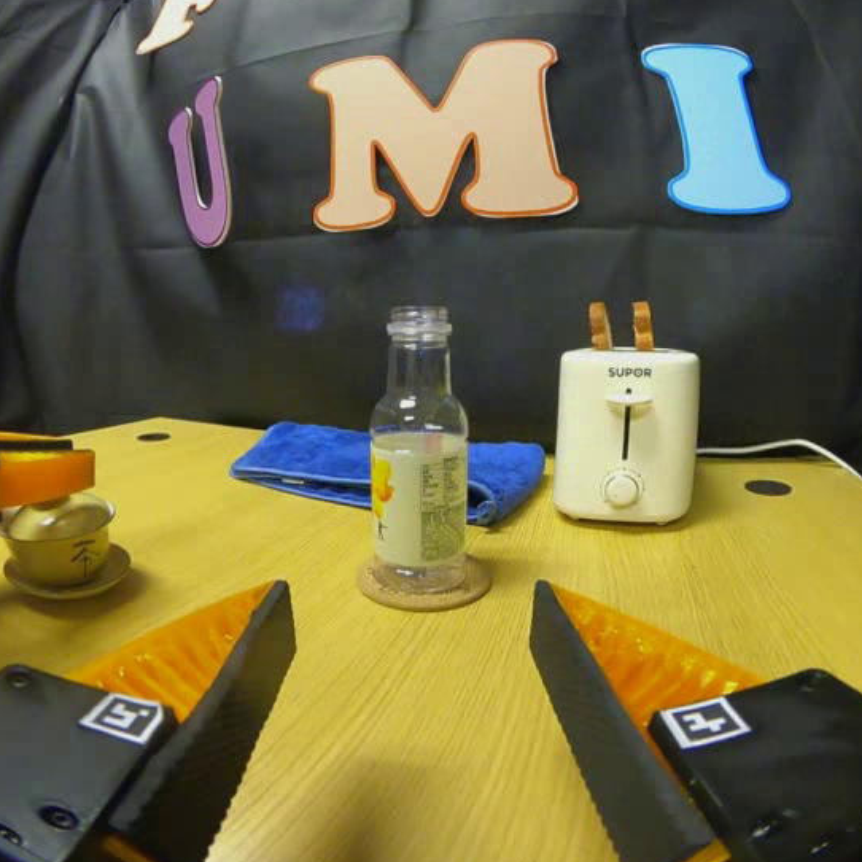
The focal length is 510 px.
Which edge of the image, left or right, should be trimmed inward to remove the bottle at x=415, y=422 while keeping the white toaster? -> Left.
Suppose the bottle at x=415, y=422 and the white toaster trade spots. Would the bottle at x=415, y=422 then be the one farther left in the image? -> No.
